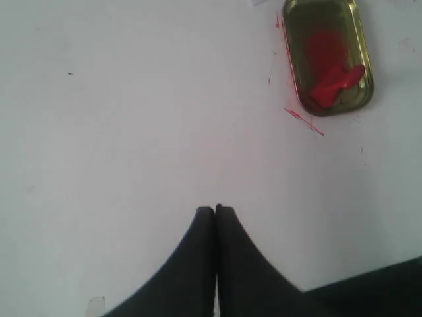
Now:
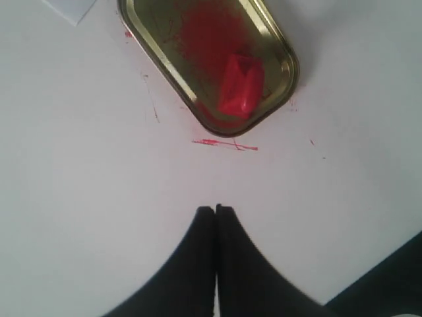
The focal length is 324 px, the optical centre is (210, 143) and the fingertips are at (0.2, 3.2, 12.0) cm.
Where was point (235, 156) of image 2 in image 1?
[305, 133]
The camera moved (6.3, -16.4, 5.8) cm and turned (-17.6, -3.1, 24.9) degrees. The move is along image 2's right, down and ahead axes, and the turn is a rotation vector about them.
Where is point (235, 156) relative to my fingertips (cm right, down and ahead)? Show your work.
In image 1: (305, 133)
Lens distortion: small
Without the rotation = (305, 133) rotated by (17.6, 3.1, -24.9) degrees = (295, -17)
Disparity in y = -17 − 156 = -173 px
Pixels from centre = -17 − 143 = -160 px
Depth = (focal length × move down − pixels from centre × move ahead) / disparity = (324 × (-16.4) − (-160) × 5.8) / (-173) = (-5313.6 − (-928)) / (-173) = -4385.6 / (-173) = 25.4 cm
Right of the camera = (x − centre x) × depth / focal length = (235 − 210) × 25.4 / 324 = 2.0 cm
Down from the camera = (y − centre y) × depth / focal length = (156 − 143) × 25.4 / 324 = 1.0 cm
From the fingertips = (right, down, depth) − fingertips = (2.0, 1.0, 25.4) − (0.2, 3.2, 12.0) = (1.8, -2.2, 13.4) cm
Between the fingers? no
